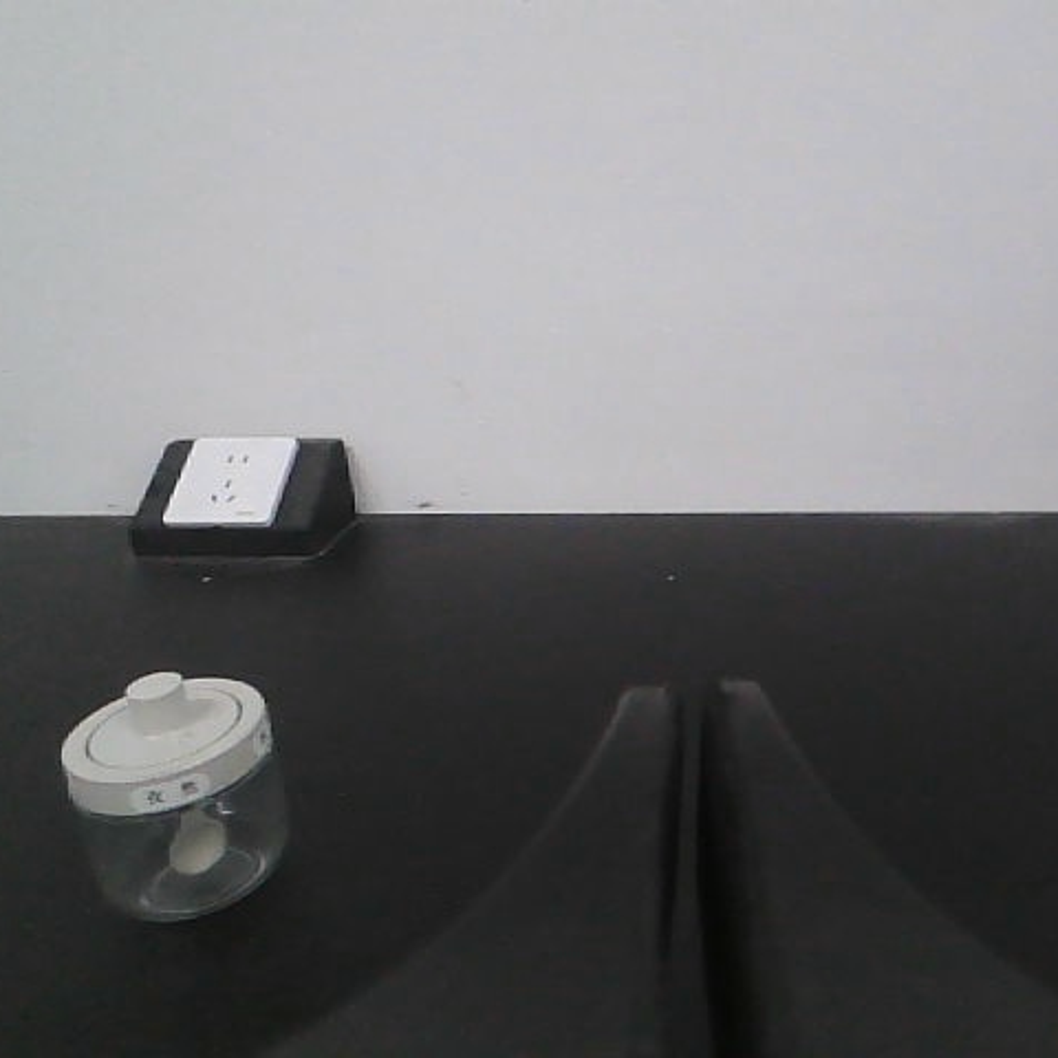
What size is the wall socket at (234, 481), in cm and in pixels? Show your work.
Actual size ≈ 8.9 cm
Edges: (177, 481), (287, 481)
Size in the image = 287 - 177 = 110 px
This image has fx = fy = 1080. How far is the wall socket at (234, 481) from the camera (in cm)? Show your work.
Depth = focal length * actual size / size in the image = 1080 * 8.9 / 110 = 87.4 cm
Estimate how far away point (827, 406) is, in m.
0.863
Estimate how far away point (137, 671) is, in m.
0.682
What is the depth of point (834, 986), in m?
0.068
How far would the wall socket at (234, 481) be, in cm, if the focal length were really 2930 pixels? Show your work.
Depth = focal length * actual size / size in the image = 2930 * 8.9 / 110 = 237.1 cm
